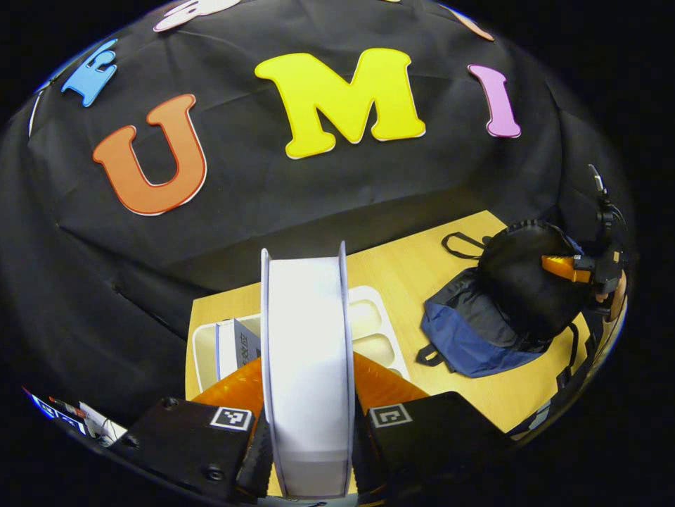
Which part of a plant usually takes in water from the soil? The roots
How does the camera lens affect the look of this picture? The wide fisheye lens makes the scene look curved, with dark corners around it.
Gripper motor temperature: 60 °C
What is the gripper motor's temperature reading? 60 °C
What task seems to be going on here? A gripper is holding a white object above a table with a tray and a bag on it.
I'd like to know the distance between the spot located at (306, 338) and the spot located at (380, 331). 10.5 in
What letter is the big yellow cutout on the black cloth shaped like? The letter M
